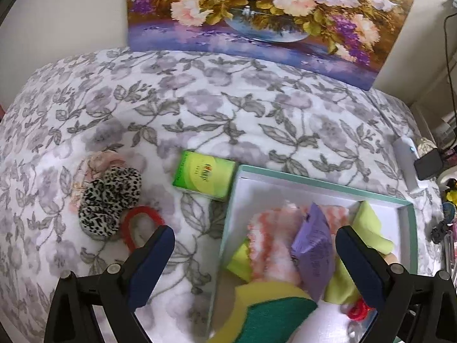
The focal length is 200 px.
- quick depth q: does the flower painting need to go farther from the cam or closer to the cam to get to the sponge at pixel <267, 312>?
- closer
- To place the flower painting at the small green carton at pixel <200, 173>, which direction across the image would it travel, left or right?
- left
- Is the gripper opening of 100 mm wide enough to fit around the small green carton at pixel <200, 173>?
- yes
